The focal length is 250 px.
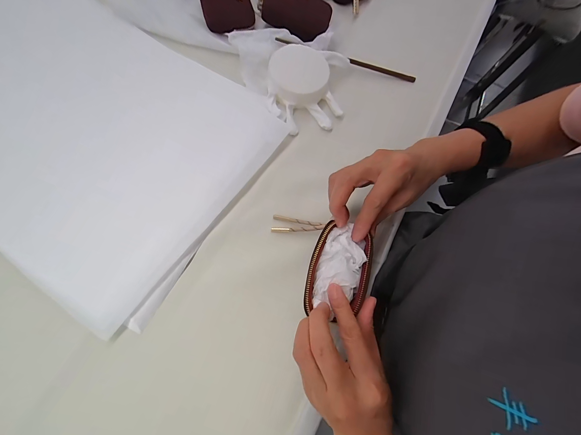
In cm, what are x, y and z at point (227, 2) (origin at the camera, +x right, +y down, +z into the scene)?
(-10.5, -35.9, 41.3)

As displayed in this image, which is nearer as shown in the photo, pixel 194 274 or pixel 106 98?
pixel 194 274

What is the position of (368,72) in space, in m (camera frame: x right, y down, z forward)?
(0.135, -0.250, 0.427)

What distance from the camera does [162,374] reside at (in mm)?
301

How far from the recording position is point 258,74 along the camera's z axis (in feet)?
1.277

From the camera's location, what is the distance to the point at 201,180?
0.374 metres

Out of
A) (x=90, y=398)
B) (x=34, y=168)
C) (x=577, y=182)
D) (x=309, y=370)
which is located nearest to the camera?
(x=577, y=182)

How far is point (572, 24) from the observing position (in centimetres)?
85.9

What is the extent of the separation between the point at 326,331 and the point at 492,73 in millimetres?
1750

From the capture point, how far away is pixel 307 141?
37.7cm

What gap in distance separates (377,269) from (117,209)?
1.218ft

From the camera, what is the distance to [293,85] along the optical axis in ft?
1.216

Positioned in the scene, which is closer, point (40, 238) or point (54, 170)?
point (40, 238)

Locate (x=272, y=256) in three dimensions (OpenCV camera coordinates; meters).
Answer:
(-0.024, 0.054, 0.337)

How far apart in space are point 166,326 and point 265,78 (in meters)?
0.382

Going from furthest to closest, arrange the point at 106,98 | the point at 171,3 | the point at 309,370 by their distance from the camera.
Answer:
the point at 171,3
the point at 106,98
the point at 309,370

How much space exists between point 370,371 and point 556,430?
10.4 centimetres

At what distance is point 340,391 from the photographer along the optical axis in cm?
18.9

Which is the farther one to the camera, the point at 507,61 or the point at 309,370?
the point at 507,61

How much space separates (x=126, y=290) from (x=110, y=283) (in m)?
0.021

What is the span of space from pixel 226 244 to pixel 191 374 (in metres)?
0.166

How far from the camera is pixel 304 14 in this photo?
43.8 cm

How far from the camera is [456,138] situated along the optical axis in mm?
295
